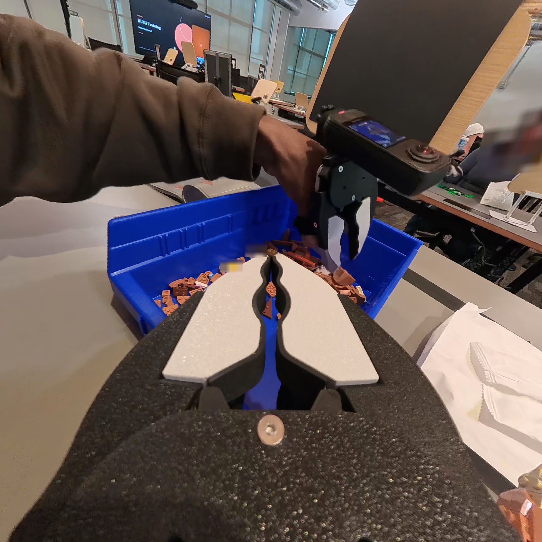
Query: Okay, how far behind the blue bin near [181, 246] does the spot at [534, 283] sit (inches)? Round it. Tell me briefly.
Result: I'd say 84 inches.
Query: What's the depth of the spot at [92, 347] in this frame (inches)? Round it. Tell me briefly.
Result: Depth: 8 inches.
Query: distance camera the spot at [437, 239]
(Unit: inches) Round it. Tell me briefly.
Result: The camera is 86 inches from the spot at [437, 239].
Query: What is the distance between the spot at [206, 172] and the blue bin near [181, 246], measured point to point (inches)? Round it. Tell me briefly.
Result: About 4 inches.
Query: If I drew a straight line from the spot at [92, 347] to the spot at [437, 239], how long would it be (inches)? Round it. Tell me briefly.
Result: The distance is about 105 inches.
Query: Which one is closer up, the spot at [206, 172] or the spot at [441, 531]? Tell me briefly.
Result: That would be the spot at [441, 531].
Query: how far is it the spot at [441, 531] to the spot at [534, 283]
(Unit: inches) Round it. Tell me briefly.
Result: Straight line: 142 inches.
